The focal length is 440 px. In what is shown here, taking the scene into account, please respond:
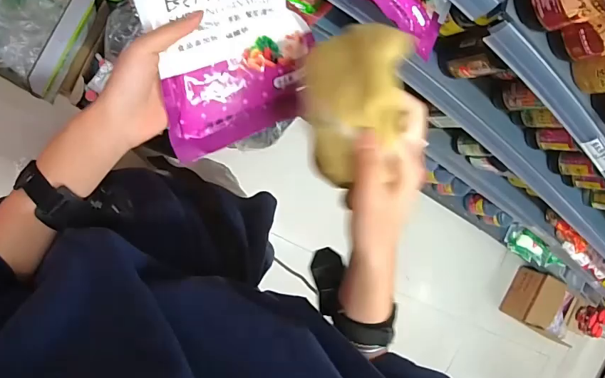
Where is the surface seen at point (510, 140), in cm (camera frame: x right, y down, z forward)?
(44.3, -9.5, 85.3)

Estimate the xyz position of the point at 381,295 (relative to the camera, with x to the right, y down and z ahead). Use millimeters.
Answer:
(67, 87, 353)

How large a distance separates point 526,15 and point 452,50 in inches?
10.19

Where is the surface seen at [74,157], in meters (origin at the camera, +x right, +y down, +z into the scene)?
(-0.169, -0.022, 0.297)

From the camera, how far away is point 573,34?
43.6cm

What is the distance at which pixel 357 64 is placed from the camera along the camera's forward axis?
28.5 cm

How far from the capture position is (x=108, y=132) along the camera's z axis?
11.96 inches

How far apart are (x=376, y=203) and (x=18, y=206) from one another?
263 millimetres

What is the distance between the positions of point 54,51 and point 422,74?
676mm

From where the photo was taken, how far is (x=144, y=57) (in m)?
0.296

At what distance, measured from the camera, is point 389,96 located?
291mm

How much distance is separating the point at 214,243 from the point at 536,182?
0.837 m

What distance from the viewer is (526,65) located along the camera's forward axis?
0.495 m

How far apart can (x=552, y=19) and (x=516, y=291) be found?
1.858 meters

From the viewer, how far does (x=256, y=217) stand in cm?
57.5

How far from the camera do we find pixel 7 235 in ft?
0.907

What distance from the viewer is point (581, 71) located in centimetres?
48.9
